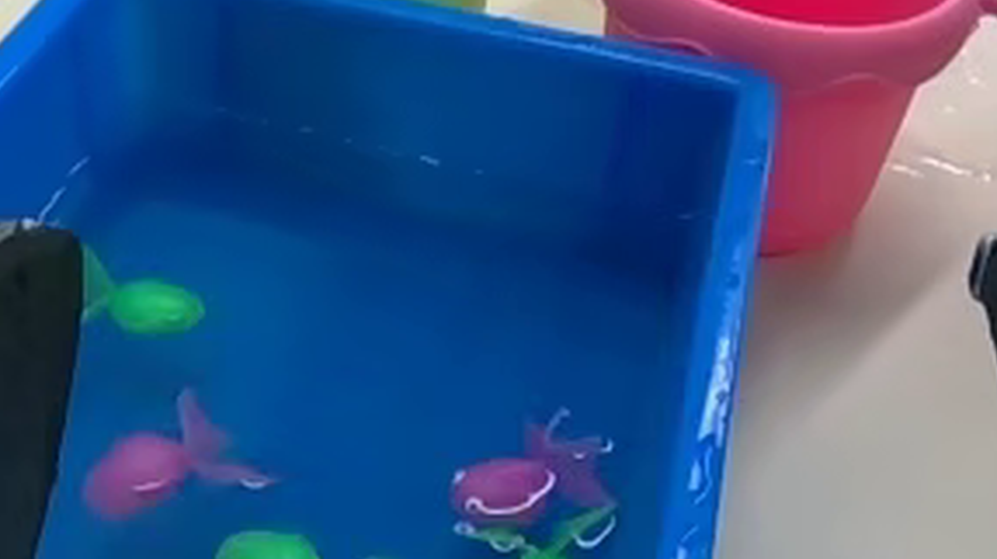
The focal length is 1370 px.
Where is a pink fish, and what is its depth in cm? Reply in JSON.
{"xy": [137, 477], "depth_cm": 30.8}
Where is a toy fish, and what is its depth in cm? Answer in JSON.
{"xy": [495, 494], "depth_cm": 31.2}
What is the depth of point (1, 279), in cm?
8.3
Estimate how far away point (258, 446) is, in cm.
32.5
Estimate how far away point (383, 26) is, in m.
0.37
